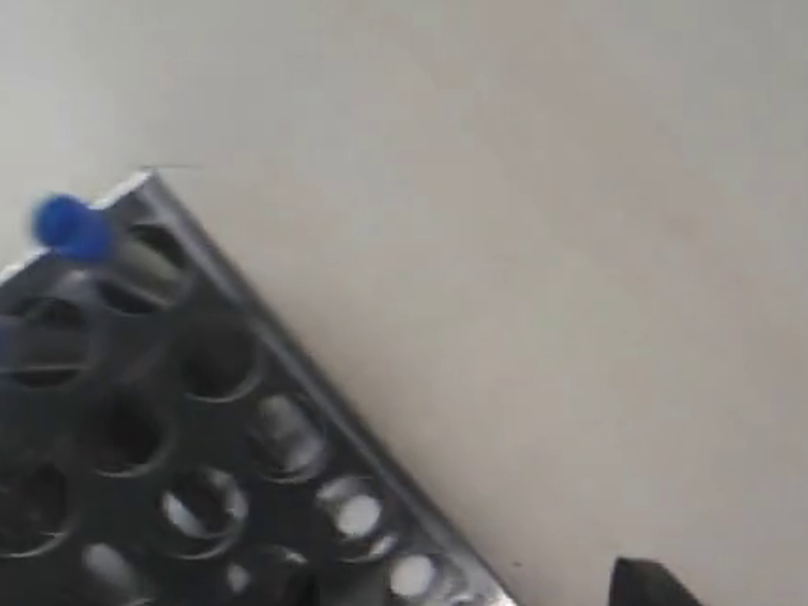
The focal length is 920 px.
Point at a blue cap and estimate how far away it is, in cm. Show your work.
Location: (68, 227)
Edge pixels: (60, 255), (85, 205)
Apparent size = √((85 - 60)² + (255 - 205)²) = 56 px
Actual size ≈ 1.1 cm
Distance from the camera = focal length · actual size / apparent size = 920 · 1.1 / 56 = 18.1 cm
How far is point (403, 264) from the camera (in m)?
0.31
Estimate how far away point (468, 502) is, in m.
0.32
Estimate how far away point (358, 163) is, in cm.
31.1
